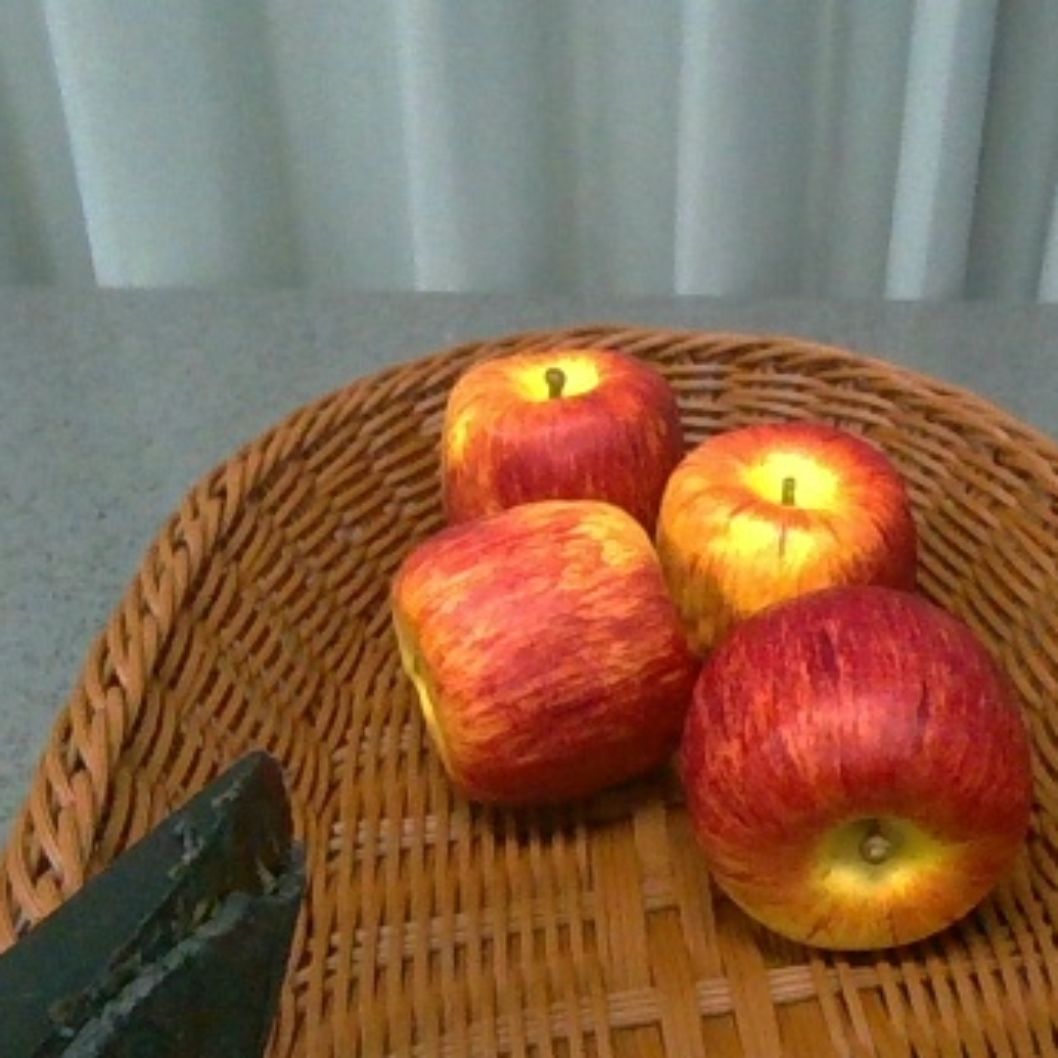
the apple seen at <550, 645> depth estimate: 25.7 centimeters
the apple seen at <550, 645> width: 5.9 centimeters
